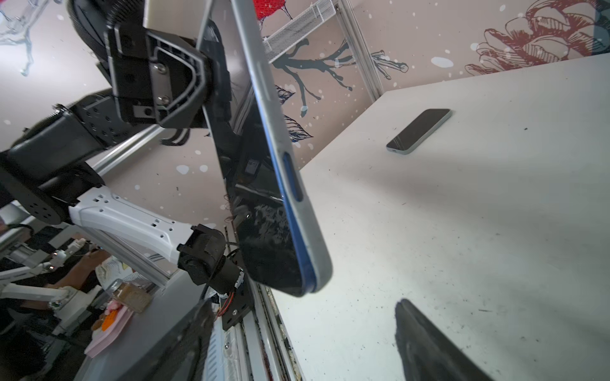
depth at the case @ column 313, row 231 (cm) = 9.6
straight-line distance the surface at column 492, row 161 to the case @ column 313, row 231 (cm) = 39.9
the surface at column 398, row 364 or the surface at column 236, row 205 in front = surface at column 236, row 205
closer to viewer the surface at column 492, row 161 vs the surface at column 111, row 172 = surface at column 492, row 161
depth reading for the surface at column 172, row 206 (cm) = 70.3
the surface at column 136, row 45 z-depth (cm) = 15.9
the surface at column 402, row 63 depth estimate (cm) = 72.1
